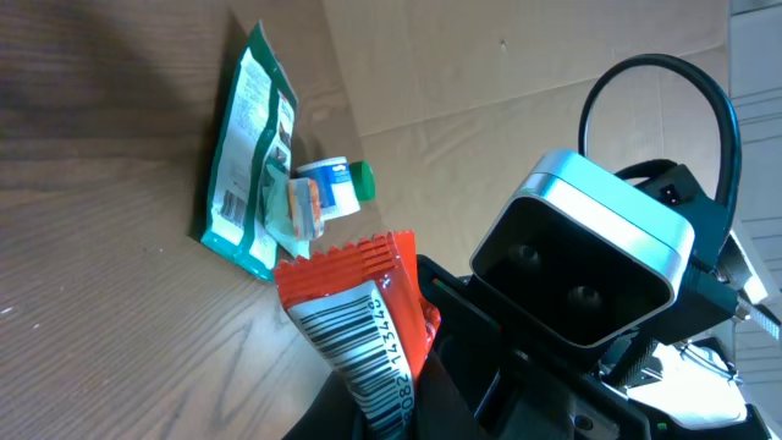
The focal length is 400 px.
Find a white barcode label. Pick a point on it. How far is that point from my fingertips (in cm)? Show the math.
Where the fingertips would meet: pixel (390, 360), depth: about 9.5 cm
White barcode label: pixel (343, 322), depth: about 6.1 cm
Ahead = object depth - fingertip depth = 6.1 - 9.5 = -3.4 cm
Right of the fingertips: about -0.7 cm
Down from the fingertips: about -1.8 cm
Distance = sqrt(ahead^2 + right^2 + down^2) = sqrt((-3.4)^2 + (-0.7)^2 + (-1.8)^2) = 3.9 cm
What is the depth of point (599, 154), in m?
0.828
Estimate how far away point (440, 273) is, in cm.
14.3
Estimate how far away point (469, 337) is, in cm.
12.7
